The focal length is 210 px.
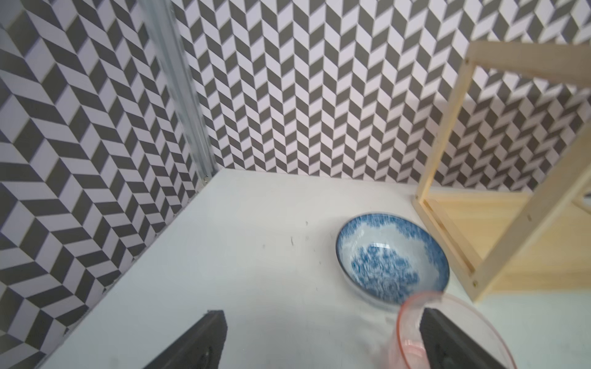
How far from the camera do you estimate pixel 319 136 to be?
1.450ft

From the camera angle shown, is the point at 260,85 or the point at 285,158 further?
the point at 285,158

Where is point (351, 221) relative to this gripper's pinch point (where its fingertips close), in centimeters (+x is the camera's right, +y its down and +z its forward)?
(4.9, -2.2, 16.7)

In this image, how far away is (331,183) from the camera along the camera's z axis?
0.43 m

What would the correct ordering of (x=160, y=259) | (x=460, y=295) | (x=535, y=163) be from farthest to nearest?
(x=535, y=163), (x=160, y=259), (x=460, y=295)

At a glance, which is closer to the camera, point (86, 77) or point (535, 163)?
point (86, 77)

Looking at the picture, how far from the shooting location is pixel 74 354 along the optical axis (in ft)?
0.65

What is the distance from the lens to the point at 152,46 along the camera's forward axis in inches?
13.57

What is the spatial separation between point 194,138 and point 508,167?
672 mm

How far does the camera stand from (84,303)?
0.28 metres

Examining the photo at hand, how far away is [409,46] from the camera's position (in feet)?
1.12

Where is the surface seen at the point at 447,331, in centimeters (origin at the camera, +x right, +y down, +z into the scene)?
(4.8, 4.4, 7.4)

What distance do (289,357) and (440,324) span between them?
0.558ft

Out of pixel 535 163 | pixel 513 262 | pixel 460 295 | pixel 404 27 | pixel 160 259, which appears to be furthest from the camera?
pixel 535 163

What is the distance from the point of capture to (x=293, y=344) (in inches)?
8.06

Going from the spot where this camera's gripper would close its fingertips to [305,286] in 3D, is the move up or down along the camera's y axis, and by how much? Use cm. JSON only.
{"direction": "down", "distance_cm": 5.0}

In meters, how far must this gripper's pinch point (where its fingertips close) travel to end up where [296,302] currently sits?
0.16

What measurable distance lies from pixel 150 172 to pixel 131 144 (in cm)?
5.6

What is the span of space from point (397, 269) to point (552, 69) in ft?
0.72

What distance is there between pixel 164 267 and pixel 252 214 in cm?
13.7

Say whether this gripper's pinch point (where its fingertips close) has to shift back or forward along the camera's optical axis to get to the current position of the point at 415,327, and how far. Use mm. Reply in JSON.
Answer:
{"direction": "forward", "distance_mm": 75}

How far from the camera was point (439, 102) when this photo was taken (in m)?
0.39

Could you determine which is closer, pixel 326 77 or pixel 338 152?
pixel 326 77

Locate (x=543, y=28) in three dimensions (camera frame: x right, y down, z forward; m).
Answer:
(0.349, -0.244, 0.315)

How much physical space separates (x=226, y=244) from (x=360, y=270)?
0.634 feet

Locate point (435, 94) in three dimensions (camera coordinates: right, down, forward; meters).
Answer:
(0.224, -0.178, 0.379)

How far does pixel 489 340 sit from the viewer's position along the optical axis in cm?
14.6
